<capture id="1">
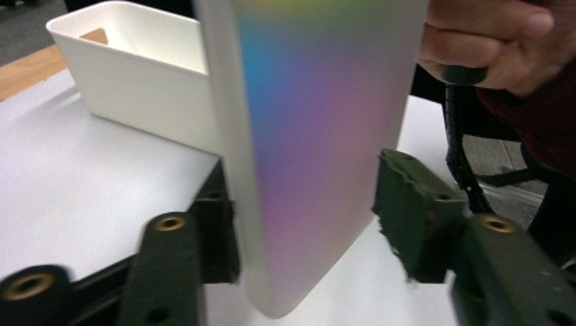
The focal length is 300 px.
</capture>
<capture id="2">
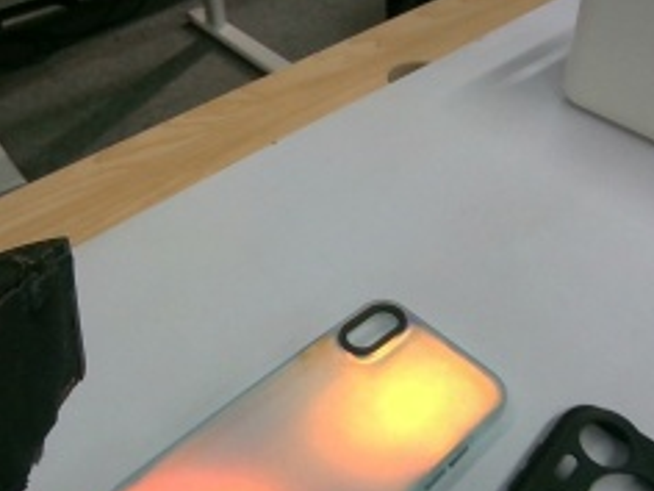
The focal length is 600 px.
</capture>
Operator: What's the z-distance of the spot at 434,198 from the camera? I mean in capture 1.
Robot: Somewhere near 0.076 m.
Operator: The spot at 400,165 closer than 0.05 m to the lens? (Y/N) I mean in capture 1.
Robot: N.
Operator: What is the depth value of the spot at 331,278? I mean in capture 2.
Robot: Looks like 0.292 m.
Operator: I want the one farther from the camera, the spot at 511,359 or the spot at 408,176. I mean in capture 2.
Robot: The spot at 408,176 is farther.
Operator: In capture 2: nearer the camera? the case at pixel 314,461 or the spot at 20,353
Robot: Closer: the spot at 20,353
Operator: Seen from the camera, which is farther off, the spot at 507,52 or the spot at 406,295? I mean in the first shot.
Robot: It's the spot at 406,295.
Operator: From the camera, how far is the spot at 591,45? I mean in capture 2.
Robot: 0.357 m.
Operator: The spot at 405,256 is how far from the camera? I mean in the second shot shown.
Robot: About 0.302 m.
